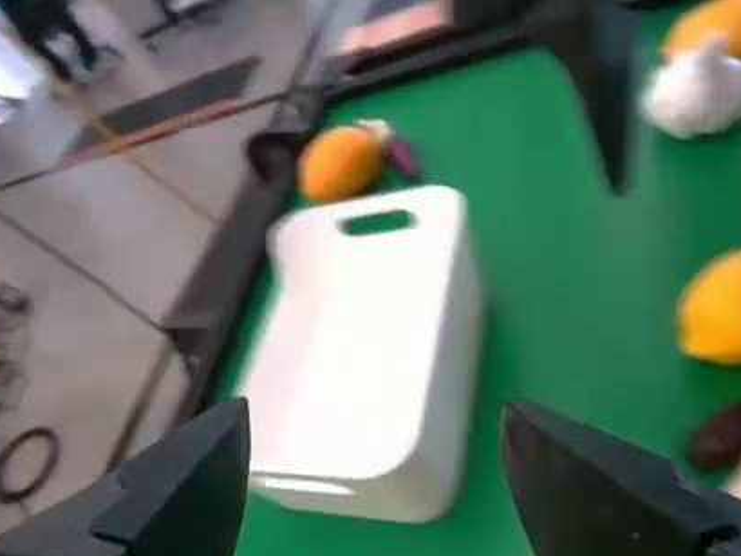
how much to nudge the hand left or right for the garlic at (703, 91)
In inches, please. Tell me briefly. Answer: Roughly 8.9 inches to the right.
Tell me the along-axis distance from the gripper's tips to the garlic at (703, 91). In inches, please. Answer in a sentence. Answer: I'd say 11.9 inches.
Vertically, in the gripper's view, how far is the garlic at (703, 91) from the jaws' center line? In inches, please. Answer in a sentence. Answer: I'd say 2.8 inches up.
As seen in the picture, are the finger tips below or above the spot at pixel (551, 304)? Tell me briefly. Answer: The finger tips appear below the spot at pixel (551, 304) in the picture.
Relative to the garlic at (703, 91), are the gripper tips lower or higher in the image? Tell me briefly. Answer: The gripper tips are lower in the image.
